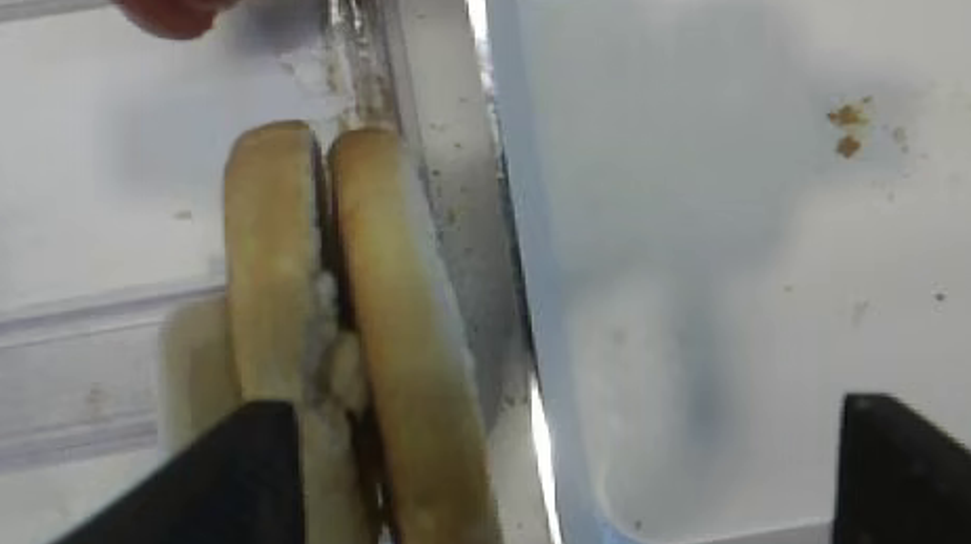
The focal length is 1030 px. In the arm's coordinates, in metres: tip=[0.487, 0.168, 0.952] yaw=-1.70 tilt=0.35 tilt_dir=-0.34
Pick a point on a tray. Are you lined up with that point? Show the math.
Tray: pixel (730, 261)
Where the gripper would land: (526, 340)
Offset right in the image ~ 0.049 m
Offset up in the image ~ 0.016 m
Image right, in the arm's axes = (cos(yaw), sin(yaw)) = (cos(-1.70), sin(-1.70)) = (-0.129, -0.992)
Image up, in the arm's axes = (-sin(yaw), cos(yaw)) = (0.992, -0.129)
Move = offset right * image right + offset up * image up = 0.049 * (-0.129, -0.992) + 0.016 * (0.992, -0.129) = (0.010, -0.051) m
Target = tip + move = (0.487, 0.168) + (0.010, -0.051) = (0.497, 0.117) m
Length of the move = sqrt(0.010**2 + (-0.051)**2) = 0.052 m
Lined up (within 0.02 m)? 0.052 >= 0.02, so no
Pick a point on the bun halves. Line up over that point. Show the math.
Bun halves: pixel (419, 387)
Where the gripper would land: (526, 340)
Offset right in the image ~ -0.020 m
Offset up in the image ~ 0.004 m
Image right, in the arm's axes = (cos(yaw), sin(yaw)) = (cos(-1.70), sin(-1.70)) = (-0.129, -0.992)
Image up, in the arm's axes = (-sin(yaw), cos(yaw)) = (0.992, -0.129)
Move = offset right * image right + offset up * image up = -0.020 * (-0.129, -0.992) + 0.004 * (0.992, -0.129) = (0.007, 0.019) m
Target = tip + move = (0.487, 0.168) + (0.007, 0.019) = (0.494, 0.187) m
Length of the move = sqrt(0.007**2 + 0.019**2) = 0.02025 m
Lined up before moving (within 0.02 m)? 0.02025 >= 0.02, so no
